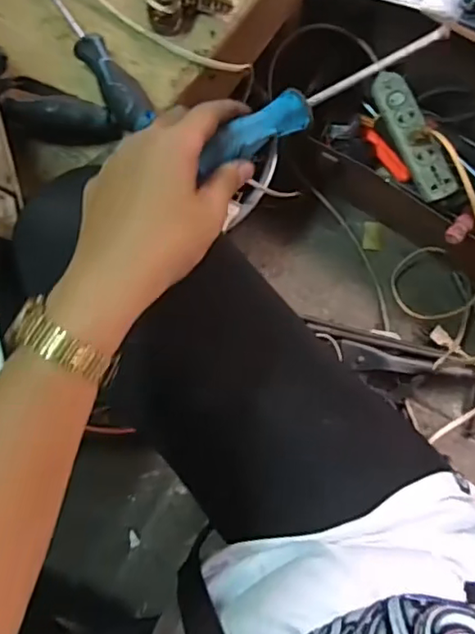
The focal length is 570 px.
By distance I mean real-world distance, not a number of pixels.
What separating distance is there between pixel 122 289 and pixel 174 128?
100 mm

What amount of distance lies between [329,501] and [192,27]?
1.382 ft

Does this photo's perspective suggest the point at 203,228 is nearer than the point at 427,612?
No

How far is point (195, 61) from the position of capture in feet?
1.615

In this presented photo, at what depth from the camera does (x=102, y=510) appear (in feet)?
2.585

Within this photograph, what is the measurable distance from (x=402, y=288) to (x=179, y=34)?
0.479 m

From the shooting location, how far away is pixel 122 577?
2.562ft

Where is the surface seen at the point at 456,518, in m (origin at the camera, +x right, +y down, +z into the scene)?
(0.167, 0.146, 0.459)

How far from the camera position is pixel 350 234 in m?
0.803

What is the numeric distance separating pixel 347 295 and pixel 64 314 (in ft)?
1.855

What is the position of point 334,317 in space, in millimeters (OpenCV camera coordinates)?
(136, -6, 796)

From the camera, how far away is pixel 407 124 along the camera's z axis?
0.684 m

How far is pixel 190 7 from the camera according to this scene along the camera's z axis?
0.497 meters

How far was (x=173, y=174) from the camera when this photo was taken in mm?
298

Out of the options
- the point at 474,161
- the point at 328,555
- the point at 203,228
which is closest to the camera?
the point at 203,228

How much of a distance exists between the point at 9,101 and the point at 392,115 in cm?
45.2

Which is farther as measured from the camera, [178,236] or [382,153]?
[382,153]

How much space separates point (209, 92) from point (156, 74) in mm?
64

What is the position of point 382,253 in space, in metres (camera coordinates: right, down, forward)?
(0.206, -0.095, 0.791)

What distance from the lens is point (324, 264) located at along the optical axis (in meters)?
0.801

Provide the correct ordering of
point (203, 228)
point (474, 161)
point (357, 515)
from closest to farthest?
1. point (203, 228)
2. point (357, 515)
3. point (474, 161)

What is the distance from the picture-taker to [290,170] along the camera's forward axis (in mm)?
741
